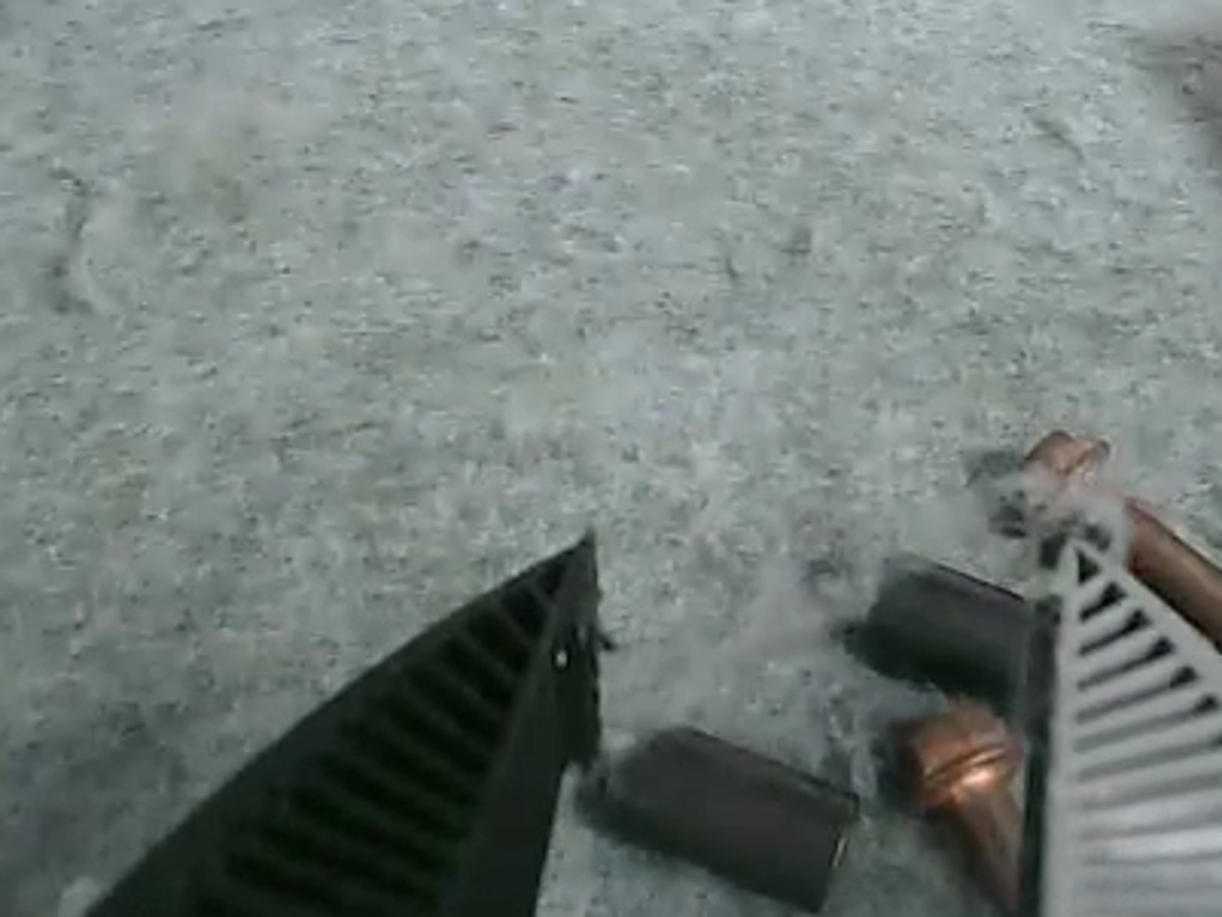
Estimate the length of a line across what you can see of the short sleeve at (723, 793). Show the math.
Real span ≈ 1.7 cm
Edges: (695, 866), (742, 747)
Apparent span = √((742 - 695)² + (866 - 747)²) = 128 px
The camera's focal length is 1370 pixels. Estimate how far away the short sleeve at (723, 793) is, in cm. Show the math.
Distance from the camera = focal length × real span / apparent span = 1370 × 1.7 / 128 = 18.2 cm
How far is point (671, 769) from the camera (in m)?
0.19
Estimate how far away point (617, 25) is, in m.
0.34
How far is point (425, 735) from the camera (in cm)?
10.4
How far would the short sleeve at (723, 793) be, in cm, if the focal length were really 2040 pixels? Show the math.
Distance from the camera = focal length × real span / apparent span = 2040 × 1.7 / 128 = 27.1 cm
